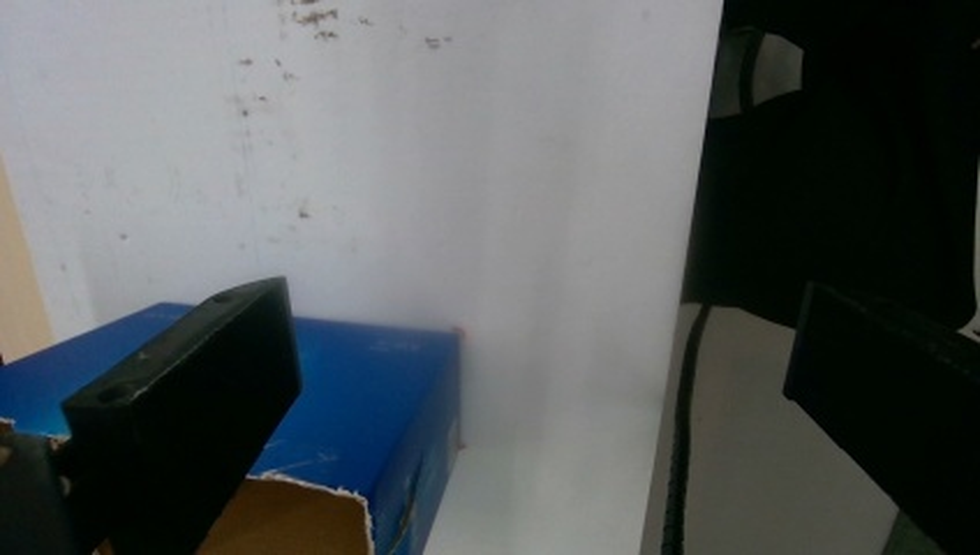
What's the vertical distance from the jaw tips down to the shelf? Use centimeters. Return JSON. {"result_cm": 21.5}
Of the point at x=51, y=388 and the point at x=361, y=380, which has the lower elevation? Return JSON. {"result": "point at x=361, y=380"}
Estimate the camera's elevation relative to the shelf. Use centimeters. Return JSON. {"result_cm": 32.1}
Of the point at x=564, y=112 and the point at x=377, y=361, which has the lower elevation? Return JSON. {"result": "point at x=564, y=112"}
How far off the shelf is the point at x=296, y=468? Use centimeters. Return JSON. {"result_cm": 15.2}
